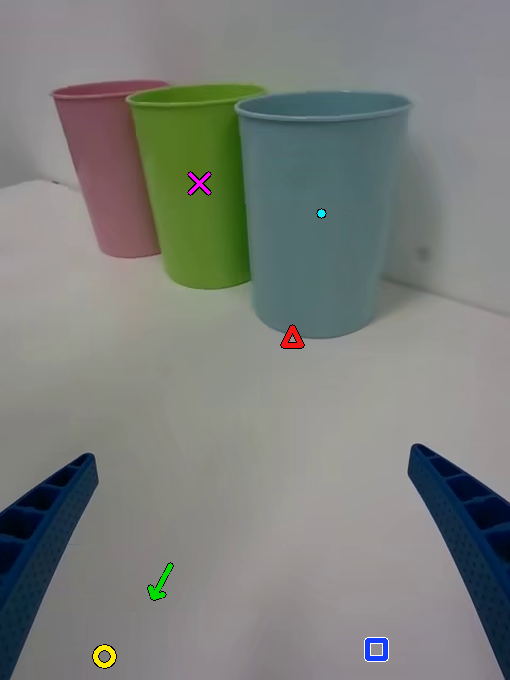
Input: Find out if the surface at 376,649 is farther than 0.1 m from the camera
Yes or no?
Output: yes
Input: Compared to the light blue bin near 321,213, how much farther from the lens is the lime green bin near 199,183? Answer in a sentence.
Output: The depth of the lime green bin near 199,183 exceeds that of the light blue bin near 321,213 by 0.098 m.
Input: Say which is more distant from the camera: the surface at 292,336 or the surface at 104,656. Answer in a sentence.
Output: Between the surface at 292,336 and the surface at 104,656, the one lying at greater depth is the surface at 292,336.
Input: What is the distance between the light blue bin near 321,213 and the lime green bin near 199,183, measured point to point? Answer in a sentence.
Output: Taking depth into account, the light blue bin near 321,213 and the lime green bin near 199,183 are 0.169 m apart.
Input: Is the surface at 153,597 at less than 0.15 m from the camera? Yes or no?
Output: no
